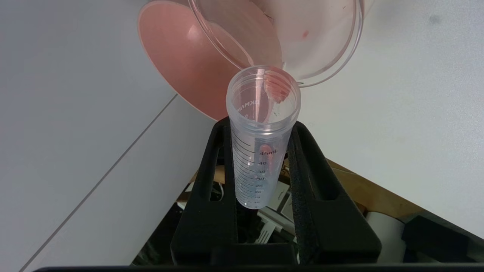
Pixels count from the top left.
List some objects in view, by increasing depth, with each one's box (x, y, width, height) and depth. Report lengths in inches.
clear glass bowl: [189, 0, 182, 87]; 9.0 in
pink bowl: [138, 0, 102, 120]; 10.2 in

